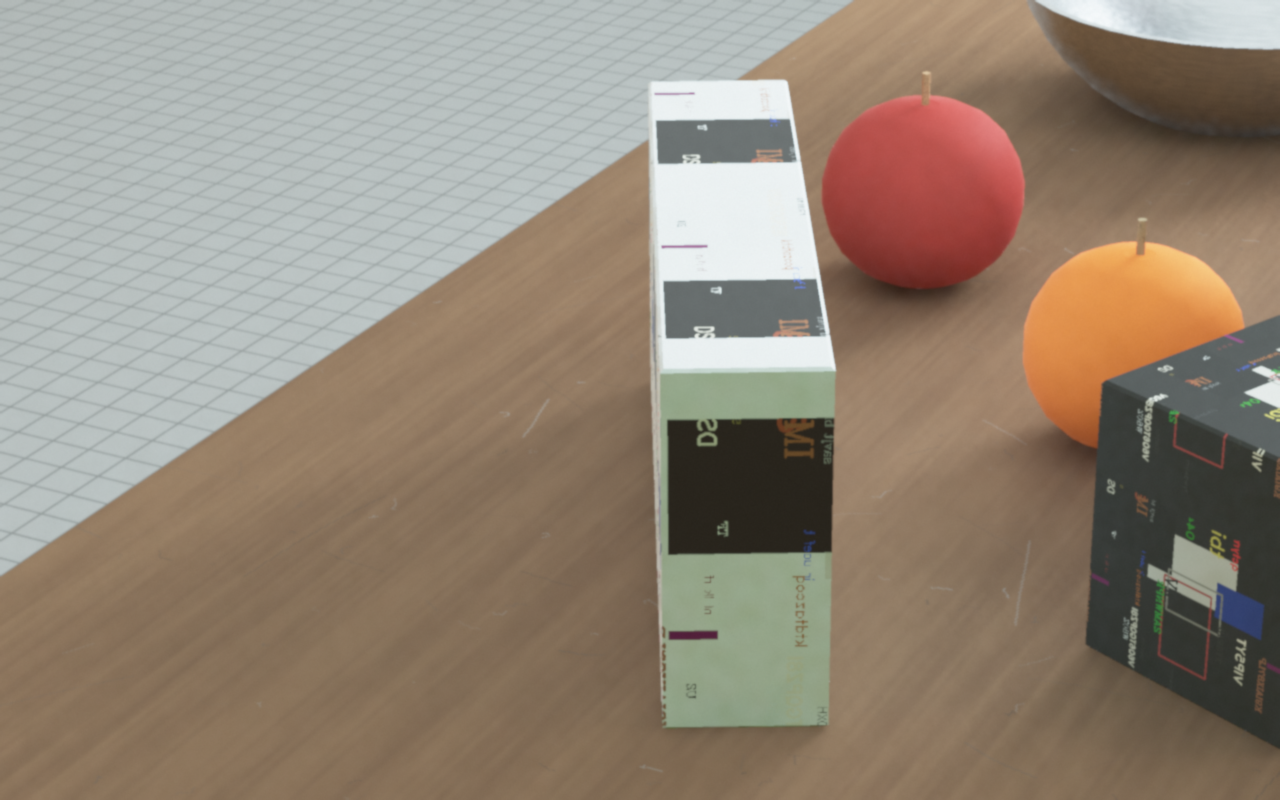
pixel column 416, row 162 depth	287 cm
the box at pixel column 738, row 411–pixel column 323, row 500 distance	18 cm
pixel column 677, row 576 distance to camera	69 cm
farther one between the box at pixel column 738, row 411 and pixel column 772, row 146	pixel column 772, row 146
